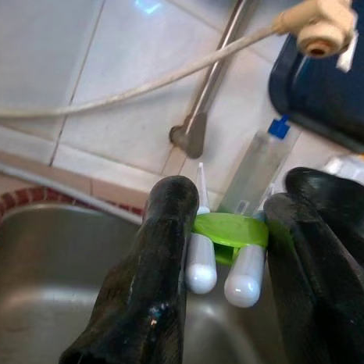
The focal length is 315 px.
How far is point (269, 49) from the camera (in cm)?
50.9
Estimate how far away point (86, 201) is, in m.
0.412
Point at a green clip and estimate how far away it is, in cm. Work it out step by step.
Location: (228, 229)
Edges: (206, 237), (267, 242)
Size in the image = √((267 − 206)² + (242 − 237)²) = 61 px
Actual size ≈ 1.8 cm
Distance from the camera = focal length × actual size / size in the image = 315 × 1.8 / 61 = 9.3 cm
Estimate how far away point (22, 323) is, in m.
0.386
